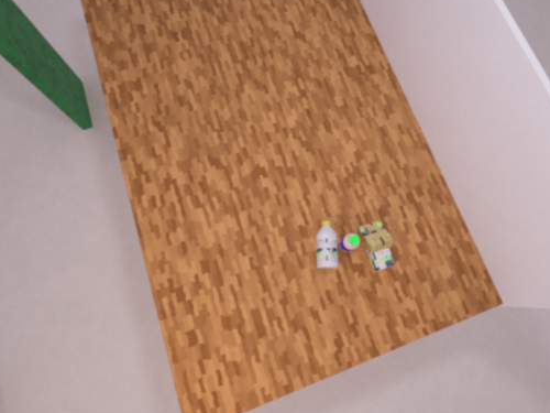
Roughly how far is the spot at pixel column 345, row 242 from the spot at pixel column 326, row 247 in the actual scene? 6.5 cm.
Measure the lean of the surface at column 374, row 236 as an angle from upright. 58 deg.
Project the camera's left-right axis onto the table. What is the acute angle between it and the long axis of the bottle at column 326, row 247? 89 deg.
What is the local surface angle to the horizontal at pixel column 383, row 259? 0 deg.
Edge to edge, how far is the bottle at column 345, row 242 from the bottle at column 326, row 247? 1.5 cm.
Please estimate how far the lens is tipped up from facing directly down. 14 deg.
